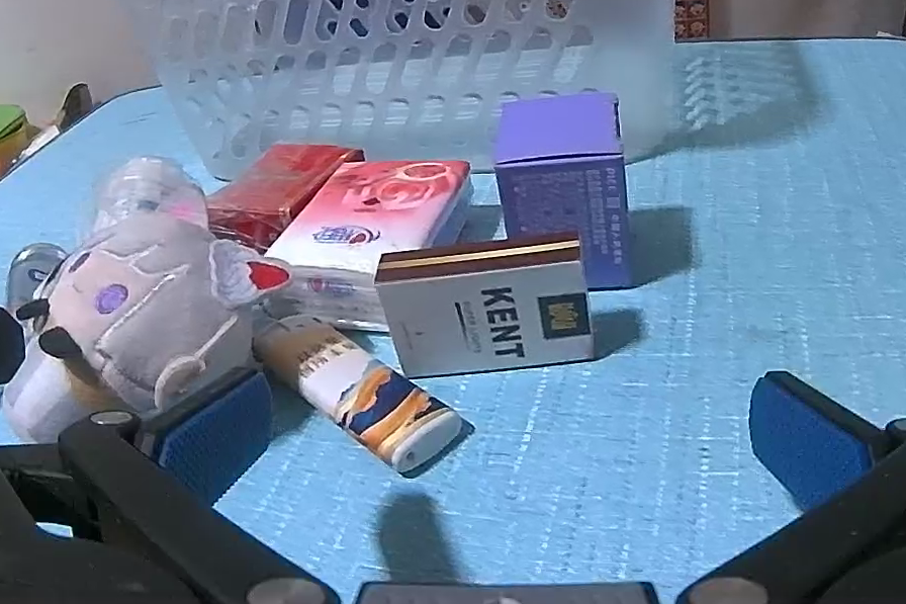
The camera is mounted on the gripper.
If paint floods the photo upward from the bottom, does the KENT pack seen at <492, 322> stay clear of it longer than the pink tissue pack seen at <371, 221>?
no
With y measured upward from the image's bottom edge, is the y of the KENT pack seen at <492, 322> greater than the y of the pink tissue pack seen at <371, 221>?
no
